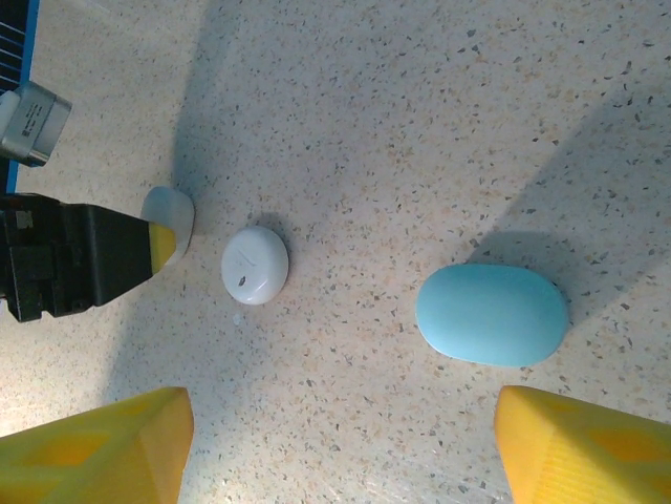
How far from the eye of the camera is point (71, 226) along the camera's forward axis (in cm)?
23.6

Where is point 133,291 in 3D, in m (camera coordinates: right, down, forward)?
(-0.178, 0.031, 0.358)

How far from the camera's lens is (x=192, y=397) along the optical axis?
0.986ft

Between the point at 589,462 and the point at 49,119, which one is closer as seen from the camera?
the point at 589,462

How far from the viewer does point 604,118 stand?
0.168 meters

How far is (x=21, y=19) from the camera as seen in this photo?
59.6 cm

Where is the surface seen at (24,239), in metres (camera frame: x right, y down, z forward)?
(-0.170, -0.009, 0.221)

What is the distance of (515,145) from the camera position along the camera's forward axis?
18.7 cm

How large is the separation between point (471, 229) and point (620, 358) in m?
0.079

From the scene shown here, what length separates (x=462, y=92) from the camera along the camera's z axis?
0.668ft

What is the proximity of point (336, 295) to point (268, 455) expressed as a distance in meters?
0.111

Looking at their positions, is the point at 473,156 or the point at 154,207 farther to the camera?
the point at 154,207

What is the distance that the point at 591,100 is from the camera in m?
0.172

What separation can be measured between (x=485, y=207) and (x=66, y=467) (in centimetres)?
18.1

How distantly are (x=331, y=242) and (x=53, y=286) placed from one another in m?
0.159

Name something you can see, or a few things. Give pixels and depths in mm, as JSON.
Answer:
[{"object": "light blue case", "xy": [493, 313], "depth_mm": 162}, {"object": "round white case", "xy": [255, 265], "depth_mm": 247}]

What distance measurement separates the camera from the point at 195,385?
300mm

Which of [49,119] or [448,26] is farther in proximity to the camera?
[49,119]
